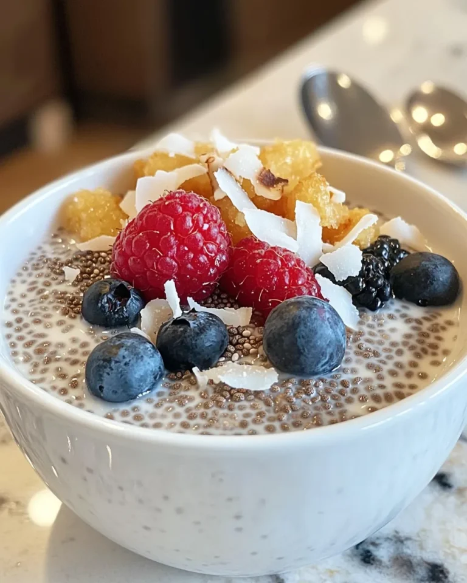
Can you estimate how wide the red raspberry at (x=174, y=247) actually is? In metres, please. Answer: It measures about 0.021 m.
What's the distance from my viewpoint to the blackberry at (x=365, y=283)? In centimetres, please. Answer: Maybe 22.2 cm.
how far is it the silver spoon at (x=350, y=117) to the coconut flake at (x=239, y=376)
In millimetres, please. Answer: Roughly 174 mm.
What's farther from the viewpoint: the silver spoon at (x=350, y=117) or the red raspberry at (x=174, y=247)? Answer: The silver spoon.
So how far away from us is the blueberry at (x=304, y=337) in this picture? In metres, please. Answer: It's roughly 0.199 m from the lens.
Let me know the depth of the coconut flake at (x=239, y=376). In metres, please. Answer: It's roughly 0.201 m from the lens.
